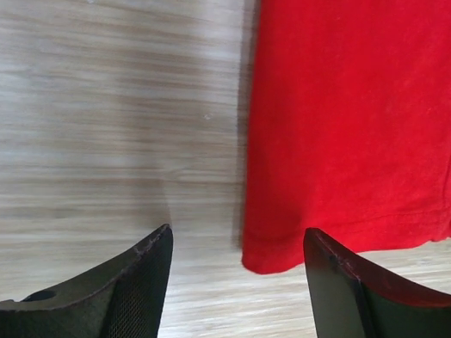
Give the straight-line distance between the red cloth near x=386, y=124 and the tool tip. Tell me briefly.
Approximately 3.3 inches.
